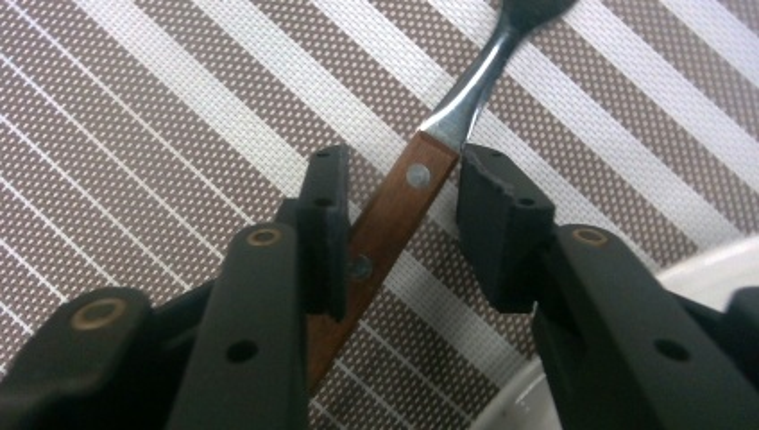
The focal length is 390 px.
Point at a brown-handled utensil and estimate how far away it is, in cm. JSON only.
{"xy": [389, 221], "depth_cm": 9.5}
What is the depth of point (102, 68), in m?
0.109
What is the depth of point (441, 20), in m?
0.110
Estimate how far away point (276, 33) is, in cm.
11.0
